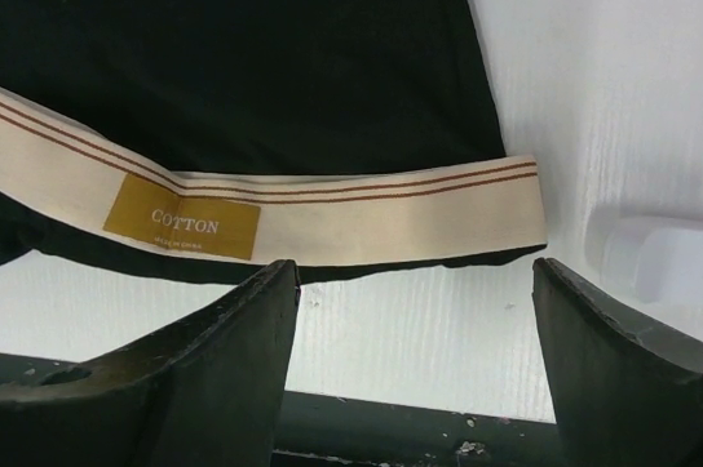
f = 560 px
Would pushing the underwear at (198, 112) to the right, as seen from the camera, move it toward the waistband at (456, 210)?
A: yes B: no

A: yes

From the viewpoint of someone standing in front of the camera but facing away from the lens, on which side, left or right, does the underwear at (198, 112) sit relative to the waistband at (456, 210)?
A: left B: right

A: left

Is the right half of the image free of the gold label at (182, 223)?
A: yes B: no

A: yes

